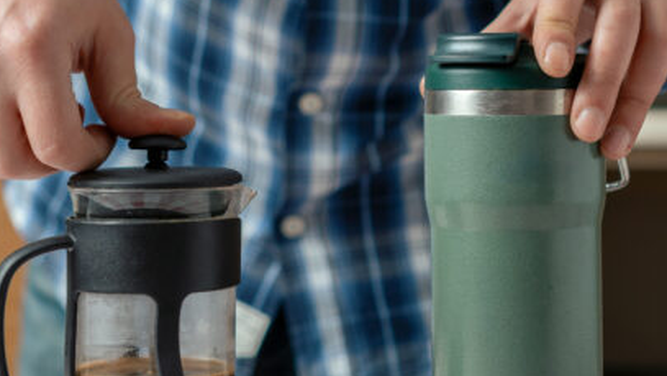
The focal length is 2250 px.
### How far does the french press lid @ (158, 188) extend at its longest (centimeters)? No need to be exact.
Maybe 8 cm.

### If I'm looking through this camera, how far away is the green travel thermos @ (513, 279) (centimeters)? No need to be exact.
Its depth is about 102 cm.

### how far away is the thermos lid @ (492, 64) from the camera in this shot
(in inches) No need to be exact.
It's about 39 in away.

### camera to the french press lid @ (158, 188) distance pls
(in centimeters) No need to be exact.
Looks like 100 cm.

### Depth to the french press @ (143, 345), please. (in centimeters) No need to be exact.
That's 103 cm.

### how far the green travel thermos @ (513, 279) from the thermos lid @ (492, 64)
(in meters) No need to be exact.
Approximately 0.10 m.

